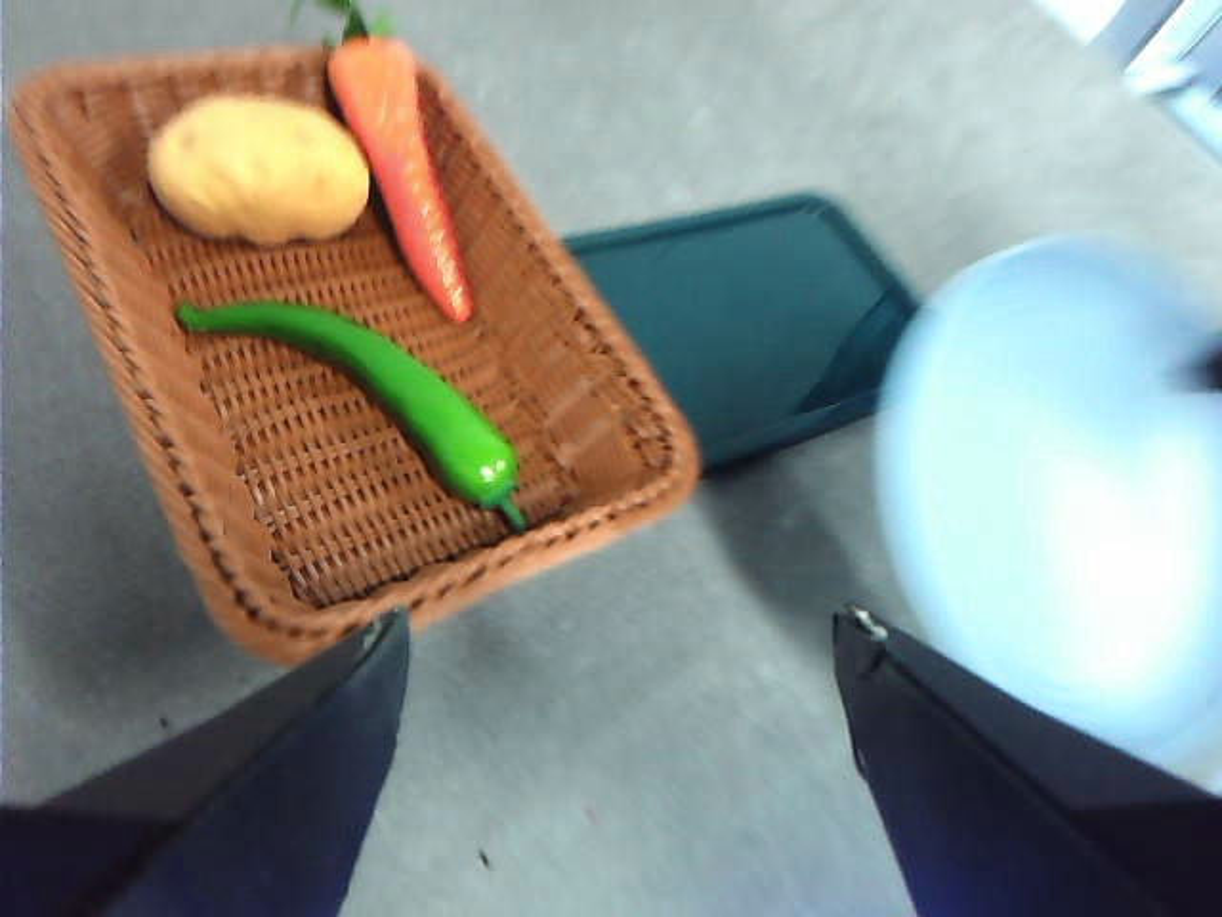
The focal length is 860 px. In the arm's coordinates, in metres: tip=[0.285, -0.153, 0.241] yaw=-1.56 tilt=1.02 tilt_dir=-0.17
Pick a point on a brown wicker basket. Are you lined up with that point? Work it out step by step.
Brown wicker basket: pixel (312, 520)
Spot straight below the gripper: (450, 900)
Gap right in the picture: about -0.073 m
Gap up in the picture: about 0.131 m
Picture right, in the arm's axes = (cos(yaw), sin(yaw)) = (cos(-1.56), sin(-1.56)) = (0.011, -1.000)
Picture up, in the arm's axes = (-sin(yaw), cos(yaw)) = (1.000, 0.011)
Move = gap right * picture right + gap up * picture up = -0.073 * (0.011, -1.000) + 0.131 * (1.000, 0.011) = (0.130, 0.074) m
Goal = tip + move = (0.285, -0.153) + (0.130, 0.074) = (0.415, -0.079) m
Length of the move = sqrt(0.130^2 + 0.074^2) = 0.150 m
Lined up (within 0.02 m)? 0.150 >= 0.02, so no
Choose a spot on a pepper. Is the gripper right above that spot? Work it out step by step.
Pepper: pixel (468, 453)
Spot straight below the gripper: (450, 900)
Gap right in the picture: about -0.016 m (as if seen from straight overhead; perspective puts the point's pixel right of the landing spot)
Gap up in the picture: about 0.154 m
Picture right, in the arm's axes = (cos(yaw), sin(yaw)) = (cos(-1.56), sin(-1.56)) = (0.011, -1.000)
Picture up, in the arm's axes = (-sin(yaw), cos(yaw)) = (1.000, 0.011)
Move = gap right * picture right + gap up * picture up = -0.016 * (0.011, -1.000) + 0.154 * (1.000, 0.011) = (0.154, 0.018) m
Goal = tip + move = (0.285, -0.153) + (0.154, 0.018) = (0.439, -0.135) m
Length of the move = sqrt(0.154^2 + 0.018^2) = 0.155 m
Lined up (within 0.02 m)? 0.155 >= 0.02, so no
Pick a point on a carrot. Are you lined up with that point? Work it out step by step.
Carrot: pixel (371, 67)
Spot straight below the gripper: (450, 900)
Gap right in the picture: about -0.085 m
Gap up in the picture: about 0.328 m
Picture right, in the arm's axes = (cos(yaw), sin(yaw)) = (cos(-1.56), sin(-1.56)) = (0.011, -1.000)
Picture up, in the arm's axes = (-sin(yaw), cos(yaw)) = (1.000, 0.011)
Move = gap right * picture right + gap up * picture up = -0.085 * (0.011, -1.000) + 0.328 * (1.000, 0.011) = (0.327, 0.089) m
Goal = tip + move = (0.285, -0.153) + (0.327, 0.089) = (0.612, -0.064) m
Length of the move = sqrt(0.327^2 + 0.089^2) = 0.339 m
Lined up (within 0.02 m)? 0.339 >= 0.02, so no
